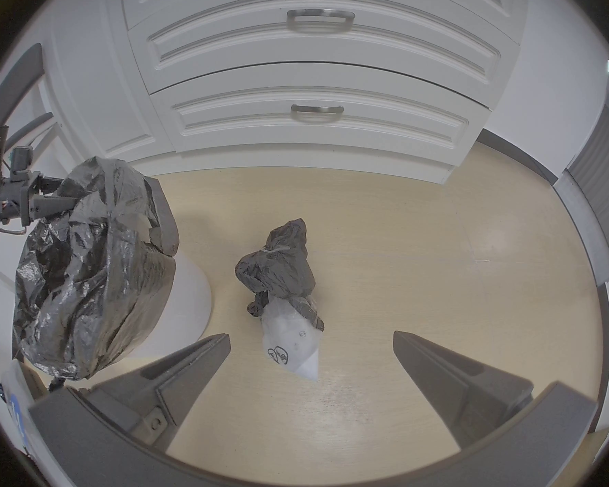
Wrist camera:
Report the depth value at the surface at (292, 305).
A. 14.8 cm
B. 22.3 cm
B
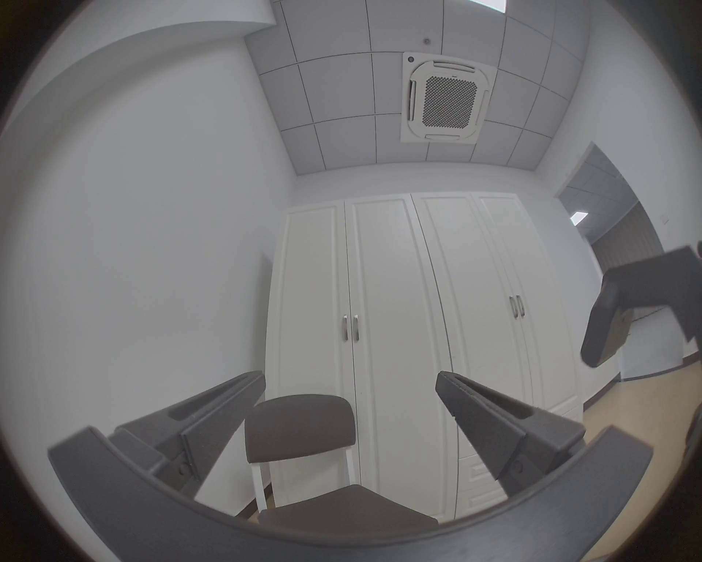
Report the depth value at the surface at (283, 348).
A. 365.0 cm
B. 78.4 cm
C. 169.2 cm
B
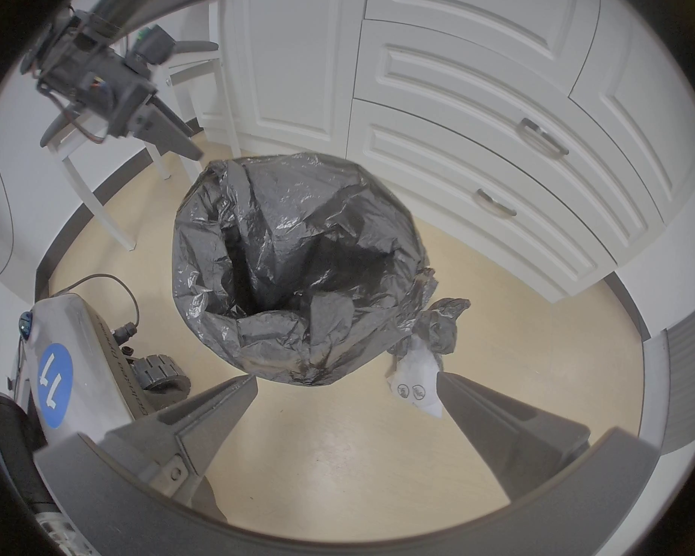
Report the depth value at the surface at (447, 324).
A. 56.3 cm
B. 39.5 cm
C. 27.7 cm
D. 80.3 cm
C
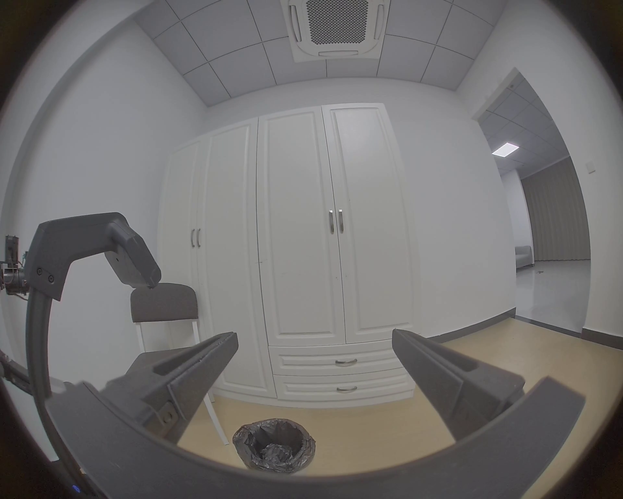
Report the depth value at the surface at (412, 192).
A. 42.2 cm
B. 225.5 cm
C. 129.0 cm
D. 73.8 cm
C
